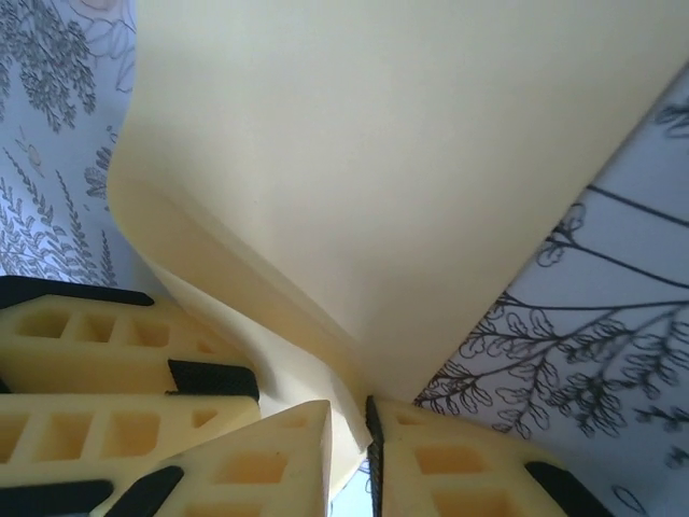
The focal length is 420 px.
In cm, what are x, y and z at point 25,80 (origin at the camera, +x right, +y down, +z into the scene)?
(-10.3, -5.7, 13.3)

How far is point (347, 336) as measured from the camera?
0.090m

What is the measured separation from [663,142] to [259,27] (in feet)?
0.211

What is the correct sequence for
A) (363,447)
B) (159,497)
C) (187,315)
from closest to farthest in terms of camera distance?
(159,497) < (363,447) < (187,315)

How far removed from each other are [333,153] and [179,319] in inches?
2.80

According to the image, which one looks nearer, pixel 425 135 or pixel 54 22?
pixel 425 135

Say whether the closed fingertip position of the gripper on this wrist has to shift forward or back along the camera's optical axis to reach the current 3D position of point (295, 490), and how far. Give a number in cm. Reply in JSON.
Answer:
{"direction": "back", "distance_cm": 3.6}

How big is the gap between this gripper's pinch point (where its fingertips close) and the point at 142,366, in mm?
53

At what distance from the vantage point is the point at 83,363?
99 millimetres

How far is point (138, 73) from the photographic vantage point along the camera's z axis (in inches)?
3.88

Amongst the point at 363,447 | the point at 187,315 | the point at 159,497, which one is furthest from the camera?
the point at 187,315

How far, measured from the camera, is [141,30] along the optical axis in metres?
0.092

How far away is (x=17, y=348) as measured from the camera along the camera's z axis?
0.093 m

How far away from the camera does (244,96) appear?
0.082m

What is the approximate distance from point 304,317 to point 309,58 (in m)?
0.053

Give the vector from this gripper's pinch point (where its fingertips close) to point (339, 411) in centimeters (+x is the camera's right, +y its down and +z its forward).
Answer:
(-0.3, 0.0, 0.3)

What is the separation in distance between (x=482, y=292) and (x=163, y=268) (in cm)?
8.3

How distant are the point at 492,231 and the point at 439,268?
0.011 meters

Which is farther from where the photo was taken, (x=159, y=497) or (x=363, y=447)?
(x=363, y=447)

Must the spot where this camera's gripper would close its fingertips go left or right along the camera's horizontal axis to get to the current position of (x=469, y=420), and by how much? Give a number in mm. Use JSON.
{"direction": "right", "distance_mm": 22}

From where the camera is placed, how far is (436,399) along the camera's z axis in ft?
0.268

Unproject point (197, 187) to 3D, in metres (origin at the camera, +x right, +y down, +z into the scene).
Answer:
(-0.036, -0.017, 0.101)

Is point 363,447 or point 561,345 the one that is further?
point 363,447

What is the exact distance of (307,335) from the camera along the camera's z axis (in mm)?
94

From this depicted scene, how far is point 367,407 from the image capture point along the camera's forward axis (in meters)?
0.090

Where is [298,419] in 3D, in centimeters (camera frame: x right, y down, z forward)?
(-0.9, 3.1, 8.0)

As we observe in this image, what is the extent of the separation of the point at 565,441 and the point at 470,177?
0.152 feet
